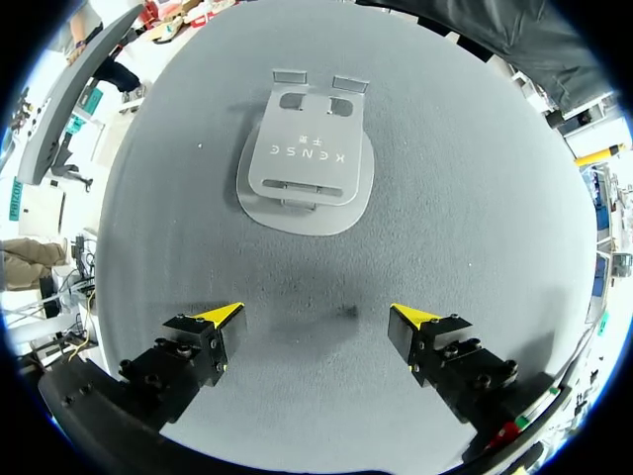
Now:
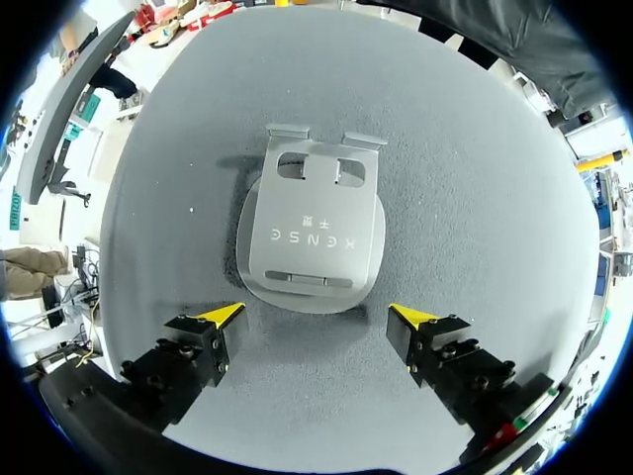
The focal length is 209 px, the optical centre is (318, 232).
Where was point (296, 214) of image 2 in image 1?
[293, 134]
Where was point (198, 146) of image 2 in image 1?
[210, 98]
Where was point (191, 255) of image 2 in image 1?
[193, 183]
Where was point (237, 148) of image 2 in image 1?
[245, 98]
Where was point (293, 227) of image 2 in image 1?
[290, 143]
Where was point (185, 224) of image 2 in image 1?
[192, 157]
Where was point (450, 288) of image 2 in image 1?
[442, 224]
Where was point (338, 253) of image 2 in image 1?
[329, 165]
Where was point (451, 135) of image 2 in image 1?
[433, 95]
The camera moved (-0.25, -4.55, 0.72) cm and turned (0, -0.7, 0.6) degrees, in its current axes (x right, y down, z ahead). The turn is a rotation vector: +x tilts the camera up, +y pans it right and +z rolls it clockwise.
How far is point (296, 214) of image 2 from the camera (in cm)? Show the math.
Same point in image 1: (293, 134)
Lens distortion: too large to triangulate
Depth by eye ≈ 9.9 cm
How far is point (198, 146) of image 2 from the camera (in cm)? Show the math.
Same point in image 1: (210, 98)
Lens distortion: too large to triangulate
Depth by eye ≈ 11.5 cm
